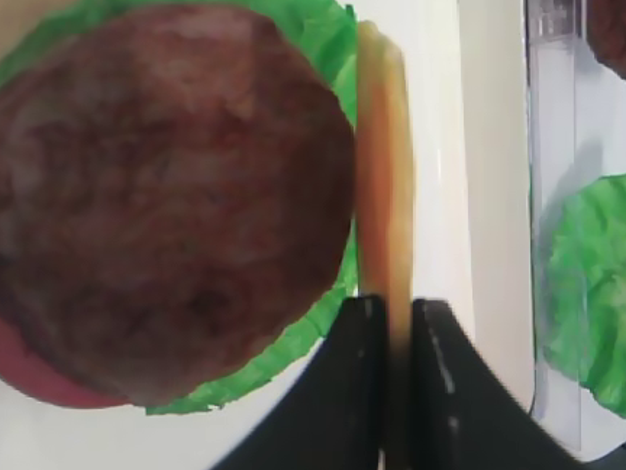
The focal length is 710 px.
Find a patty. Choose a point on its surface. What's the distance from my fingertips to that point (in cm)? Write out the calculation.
Where the fingertips would meet: at (397, 327), depth ≈ 12.1 cm
Patty: at (155, 184), depth ≈ 15.7 cm
Forward = object depth - fingertip depth = 15.7 - 12.1 = 3.6 cm
Right of the fingertips ≈ -5.3 cm
Down from the fingertips ≈ -2.3 cm
Total distance = sqrt(forward^2 + right^2 + down^2) = sqrt(3.6^2 + (-5.3)^2 + (-2.3)^2) = 6.8 cm
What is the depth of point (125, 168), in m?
0.152
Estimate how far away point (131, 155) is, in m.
0.153
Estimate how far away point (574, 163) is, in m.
0.309
